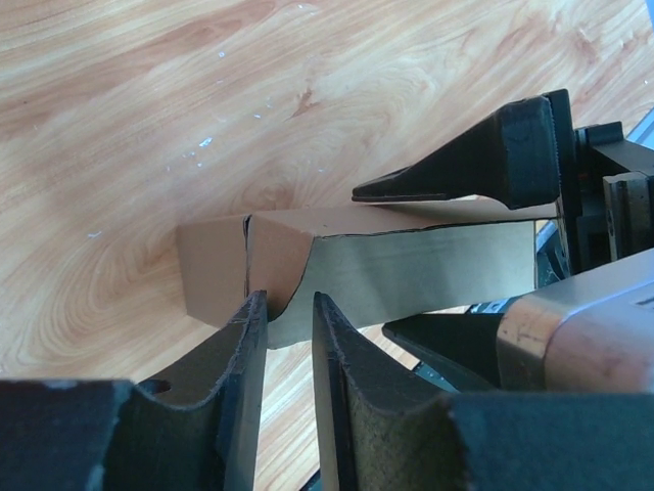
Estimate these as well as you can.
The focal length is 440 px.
1. Tell me the distance between the surface at (91, 201) and the surface at (14, 70).
6.9 cm
2. Distance between the surface at (240, 247) and the surface at (228, 168) please
8.7 cm
3. What's the camera-distance offset of the surface at (549, 21) beyond the surface at (240, 247)?
25.8 cm
4. Could you estimate how far the surface at (235, 212) is from the camera?
25.7 cm
5. Please give distance of the surface at (17, 326) from the surface at (235, 212).
12.5 cm
6. From the camera's point of view, is the surface at (17, 326) more than 10 cm away? True or false?
True
